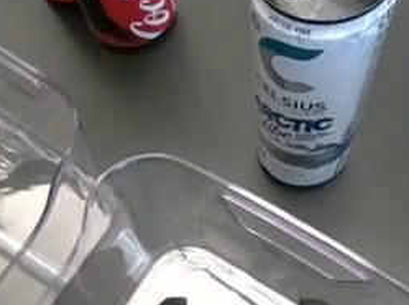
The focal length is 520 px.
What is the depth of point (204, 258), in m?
0.319
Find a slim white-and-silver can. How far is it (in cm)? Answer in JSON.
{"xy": [326, 64], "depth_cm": 20.7}
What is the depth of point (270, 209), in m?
0.220
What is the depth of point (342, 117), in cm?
25.3
